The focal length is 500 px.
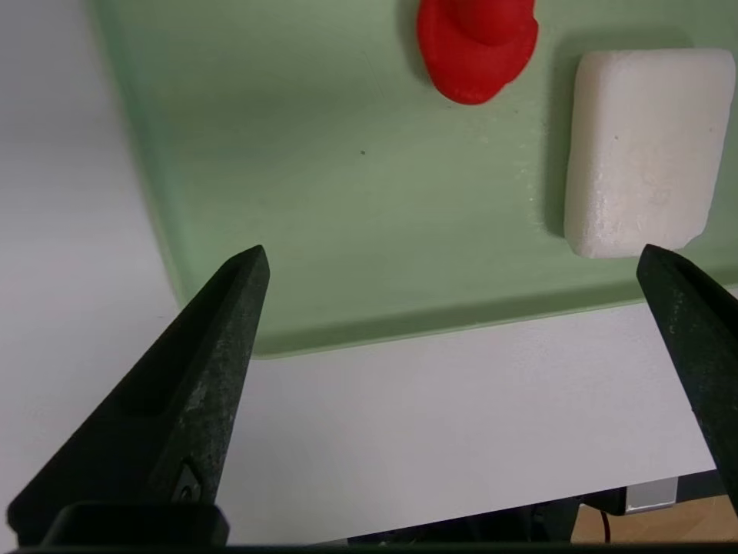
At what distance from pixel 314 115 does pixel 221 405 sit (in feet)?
0.47

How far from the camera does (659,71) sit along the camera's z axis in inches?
7.05

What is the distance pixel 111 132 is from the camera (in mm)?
208

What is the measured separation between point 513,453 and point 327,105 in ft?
0.72

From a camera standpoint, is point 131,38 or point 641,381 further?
point 641,381

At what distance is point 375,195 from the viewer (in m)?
0.22

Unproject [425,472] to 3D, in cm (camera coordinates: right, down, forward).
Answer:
(3.4, 11.4, 28.9)

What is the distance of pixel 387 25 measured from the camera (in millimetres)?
195

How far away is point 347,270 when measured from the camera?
23.4cm

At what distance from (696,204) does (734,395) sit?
151mm

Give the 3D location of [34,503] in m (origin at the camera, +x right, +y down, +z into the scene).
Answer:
(-0.041, 0.028, 0.065)

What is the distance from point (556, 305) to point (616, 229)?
0.05 meters

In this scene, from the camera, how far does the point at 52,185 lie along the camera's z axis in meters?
0.22

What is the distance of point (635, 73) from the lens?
17.9cm

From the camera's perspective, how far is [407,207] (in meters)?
0.22

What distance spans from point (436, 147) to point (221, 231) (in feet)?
0.33

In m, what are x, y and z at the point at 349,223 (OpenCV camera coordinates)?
(-0.008, -0.024, 0.225)

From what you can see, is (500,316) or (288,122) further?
(500,316)

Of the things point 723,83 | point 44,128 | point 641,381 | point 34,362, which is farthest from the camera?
point 641,381

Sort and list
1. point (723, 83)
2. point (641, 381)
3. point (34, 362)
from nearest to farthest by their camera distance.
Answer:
point (723, 83), point (34, 362), point (641, 381)

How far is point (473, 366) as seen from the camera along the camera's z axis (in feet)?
0.86

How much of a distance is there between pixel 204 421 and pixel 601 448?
0.28 metres
